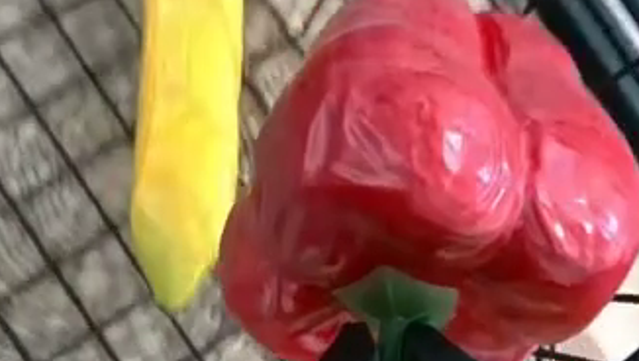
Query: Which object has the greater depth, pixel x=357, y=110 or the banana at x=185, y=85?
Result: the banana at x=185, y=85
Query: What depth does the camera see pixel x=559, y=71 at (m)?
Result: 0.120 m
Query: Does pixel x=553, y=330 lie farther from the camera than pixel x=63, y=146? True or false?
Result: false
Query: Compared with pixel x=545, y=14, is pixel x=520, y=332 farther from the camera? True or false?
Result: false
